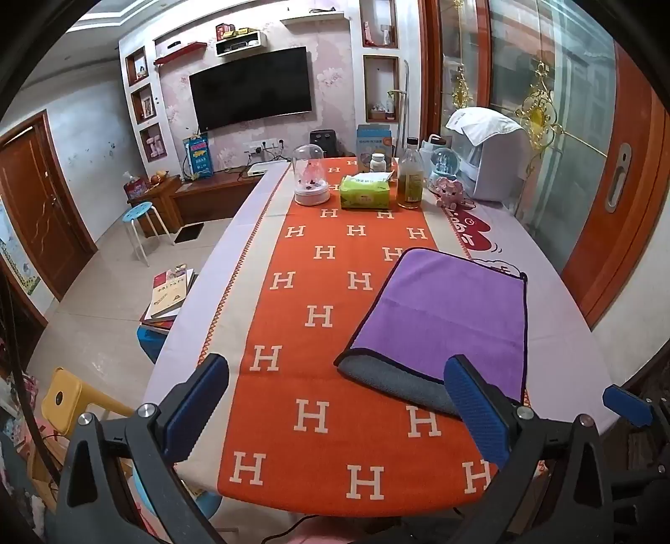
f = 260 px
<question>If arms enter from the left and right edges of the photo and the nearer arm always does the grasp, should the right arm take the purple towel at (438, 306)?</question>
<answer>yes</answer>
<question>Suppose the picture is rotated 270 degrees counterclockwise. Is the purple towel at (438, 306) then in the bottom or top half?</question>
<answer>bottom</answer>
